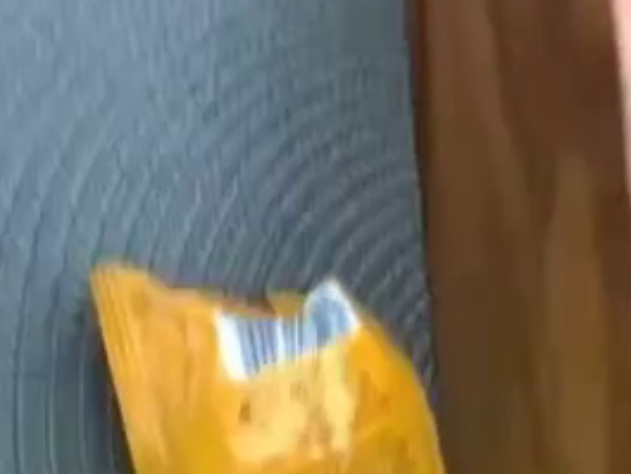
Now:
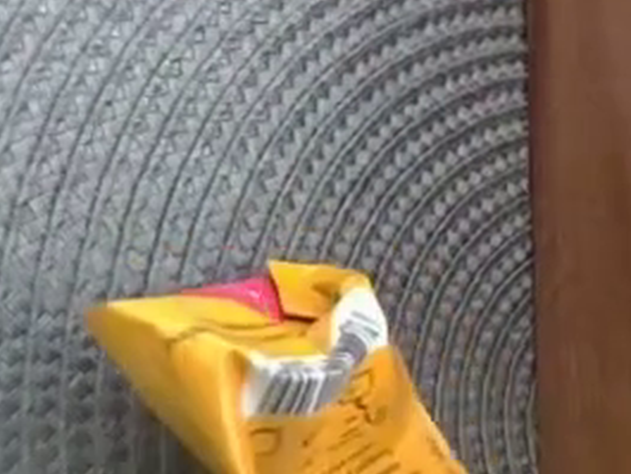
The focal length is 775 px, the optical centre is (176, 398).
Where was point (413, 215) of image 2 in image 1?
[332, 247]
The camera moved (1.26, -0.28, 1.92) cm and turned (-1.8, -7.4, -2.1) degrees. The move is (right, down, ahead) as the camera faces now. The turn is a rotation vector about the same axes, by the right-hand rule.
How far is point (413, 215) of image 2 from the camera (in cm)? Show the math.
Match in image 1: (332, 247)
Lens distortion: small
With the camera's turn undone = (332, 247) rotated by (1.8, 7.4, 2.1) degrees = (447, 224)
Parallax in x = 447 - 413 = 34 px
Pixels from centre = 447 - 176 = 271 px
Depth = (focal length · move right - pixels from centre · move ahead) / parallax = (775 · 1.26 - 271 · 1.92) / 34 = (976.5 - 520.32) / 34 = 456.18 / 34 = 13.4 cm
